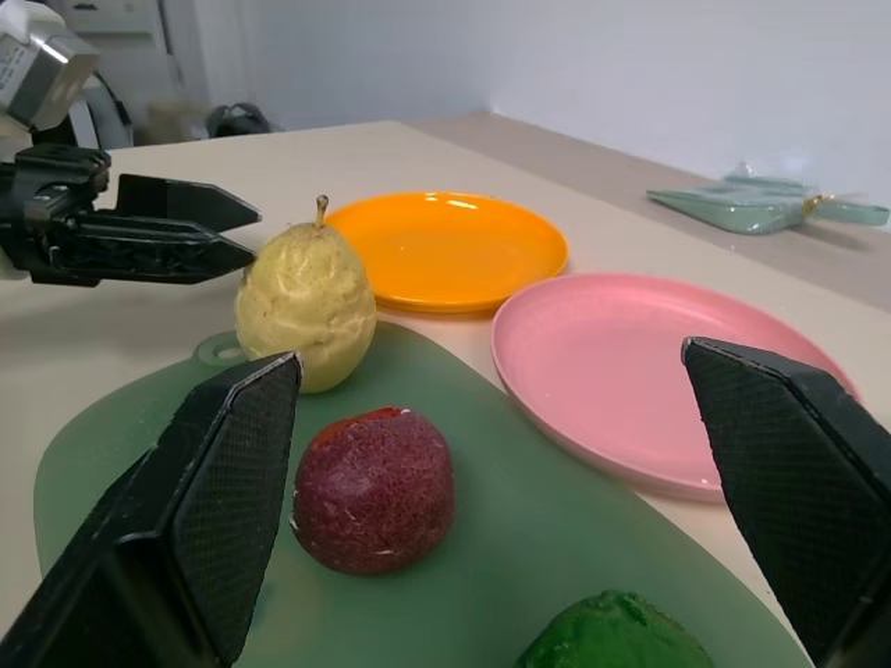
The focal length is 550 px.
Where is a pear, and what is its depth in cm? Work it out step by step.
Location: (304, 299)
Endpoints: (262, 247), (361, 359)
Size in pixels = √((361 - 262)² + (359 - 247)²) = 149 px
Physical size ≈ 6.9 cm
Distance = focal length × physical size / size in pixels = 550 × 6.9 / 149 = 25.5 cm
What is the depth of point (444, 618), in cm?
18.8
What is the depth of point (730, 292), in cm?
41.0
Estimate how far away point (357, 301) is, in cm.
25.9
